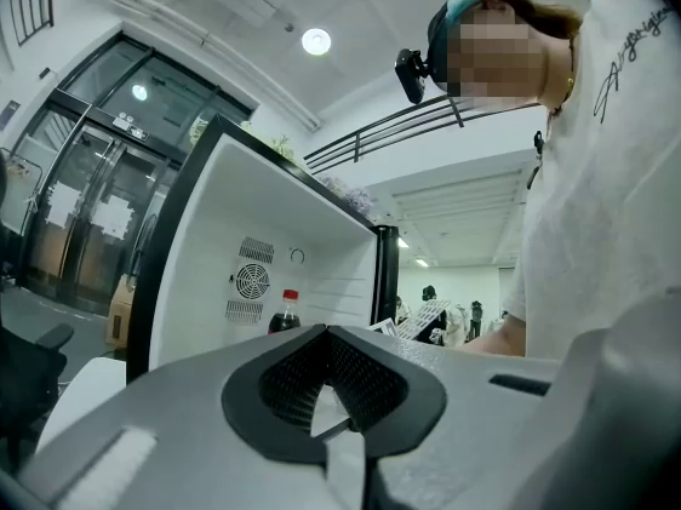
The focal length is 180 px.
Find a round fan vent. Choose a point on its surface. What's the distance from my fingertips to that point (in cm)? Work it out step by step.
Where the fingertips would meet: pixel (342, 322), depth ≈ 11.0 cm
Round fan vent: pixel (251, 279), depth ≈ 39.2 cm
Ahead = object depth - fingertip depth = 39.2 - 11.0 = 28.2 cm
Right of the fingertips ≈ -18.5 cm
Down from the fingertips ≈ 4.0 cm
Straight-line distance = √(ahead² + right² + down²) = √(28.2² + (-18.5)² + 4.0²) = 34.0 cm
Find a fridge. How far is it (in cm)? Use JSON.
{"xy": [249, 227], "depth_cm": 40.5}
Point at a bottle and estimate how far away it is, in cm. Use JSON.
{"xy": [286, 319], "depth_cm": 32.4}
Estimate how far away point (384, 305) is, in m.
0.382
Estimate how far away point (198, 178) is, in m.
0.163
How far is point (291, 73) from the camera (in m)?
3.117
